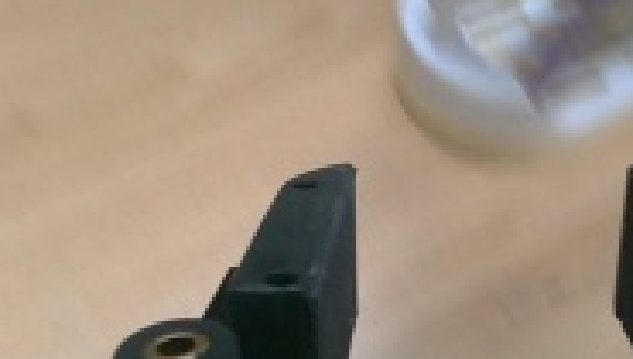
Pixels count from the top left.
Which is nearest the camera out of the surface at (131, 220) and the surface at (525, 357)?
the surface at (525, 357)

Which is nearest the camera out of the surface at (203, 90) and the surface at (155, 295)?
the surface at (155, 295)

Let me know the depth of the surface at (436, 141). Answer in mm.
203 millimetres

